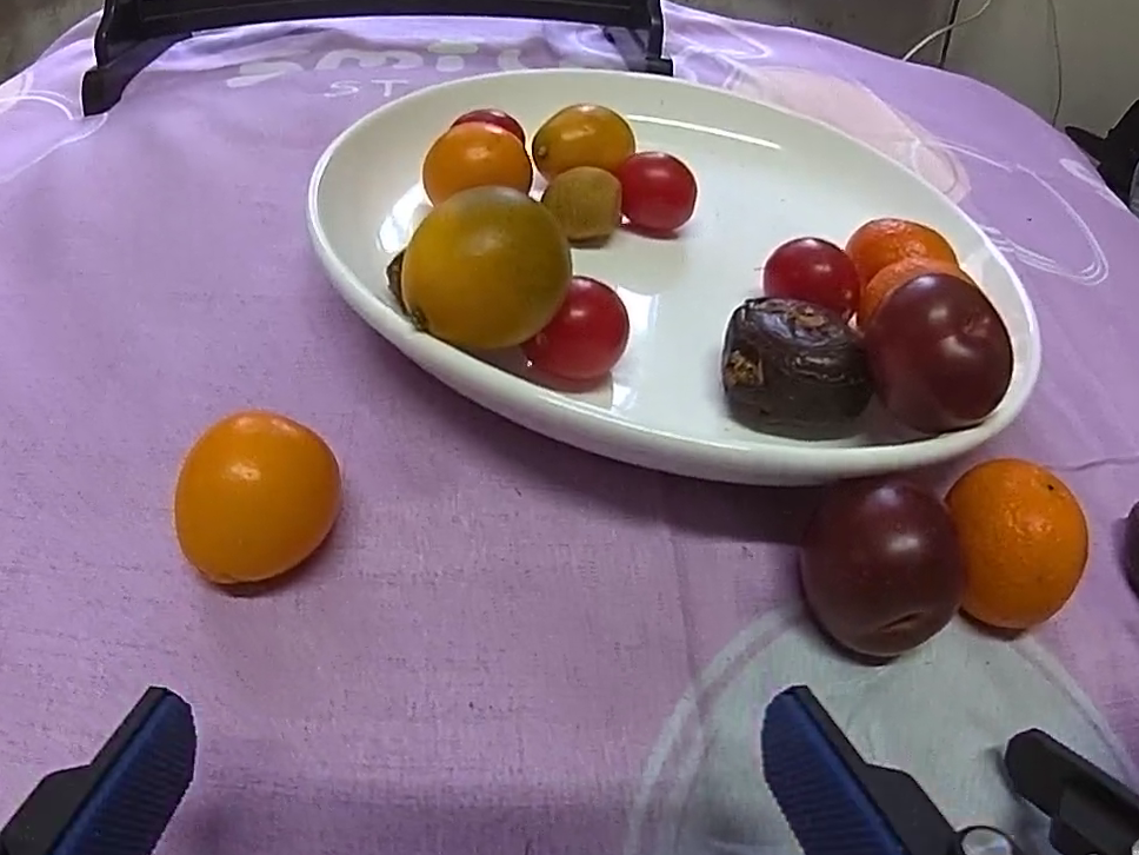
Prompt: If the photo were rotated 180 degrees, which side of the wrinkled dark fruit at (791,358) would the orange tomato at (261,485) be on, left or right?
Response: right

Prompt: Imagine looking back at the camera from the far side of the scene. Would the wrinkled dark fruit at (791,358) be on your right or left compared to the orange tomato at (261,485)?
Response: left

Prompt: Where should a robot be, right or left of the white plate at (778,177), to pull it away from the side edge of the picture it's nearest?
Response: left

